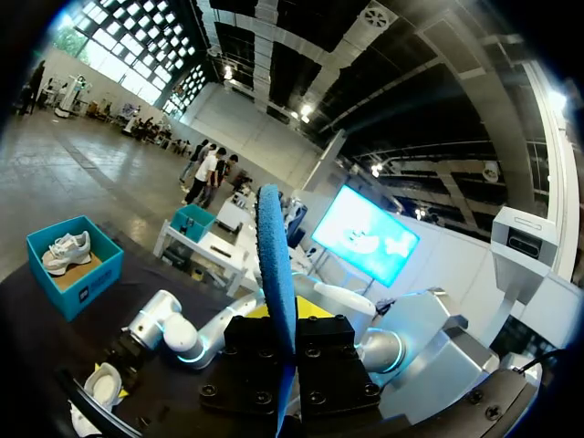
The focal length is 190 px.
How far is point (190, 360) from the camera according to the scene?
38.7cm

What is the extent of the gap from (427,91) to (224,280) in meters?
4.81

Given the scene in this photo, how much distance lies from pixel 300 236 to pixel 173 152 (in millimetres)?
7049

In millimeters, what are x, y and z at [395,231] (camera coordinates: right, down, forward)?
(1087, 80, 1792)

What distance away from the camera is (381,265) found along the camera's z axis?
1840mm

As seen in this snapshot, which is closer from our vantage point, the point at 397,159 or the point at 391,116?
the point at 391,116

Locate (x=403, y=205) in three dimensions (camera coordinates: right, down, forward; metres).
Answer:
(4.802, -0.755, 7.175)

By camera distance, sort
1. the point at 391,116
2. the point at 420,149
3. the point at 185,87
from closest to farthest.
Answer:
the point at 391,116, the point at 420,149, the point at 185,87

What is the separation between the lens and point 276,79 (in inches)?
206.17

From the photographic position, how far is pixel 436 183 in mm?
5028

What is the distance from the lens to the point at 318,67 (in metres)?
3.85

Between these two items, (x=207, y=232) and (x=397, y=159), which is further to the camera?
(x=397, y=159)

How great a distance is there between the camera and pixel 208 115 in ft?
23.16

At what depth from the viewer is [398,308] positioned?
47.3 cm

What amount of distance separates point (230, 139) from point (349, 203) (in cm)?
710.3

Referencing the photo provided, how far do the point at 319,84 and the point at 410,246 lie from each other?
4.93m

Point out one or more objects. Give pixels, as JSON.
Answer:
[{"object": "insole", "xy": [275, 265]}]

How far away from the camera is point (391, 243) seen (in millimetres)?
1808
